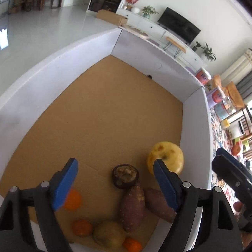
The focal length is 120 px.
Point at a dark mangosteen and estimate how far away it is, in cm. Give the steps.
Location: (125, 175)
Opposite edges: (111, 176), (139, 176)
Apparent size = 139 - 111 = 28 px
Physical size ≈ 4.3 cm
Depth = focal length × physical size / apparent size = 120 × 4.3 / 28 = 18.4 cm
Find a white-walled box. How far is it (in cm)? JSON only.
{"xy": [42, 93], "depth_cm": 14.9}
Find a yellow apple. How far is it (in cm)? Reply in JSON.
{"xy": [164, 156], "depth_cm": 17.1}
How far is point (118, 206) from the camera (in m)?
0.168
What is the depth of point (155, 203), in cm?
15.9
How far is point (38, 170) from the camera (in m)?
0.149
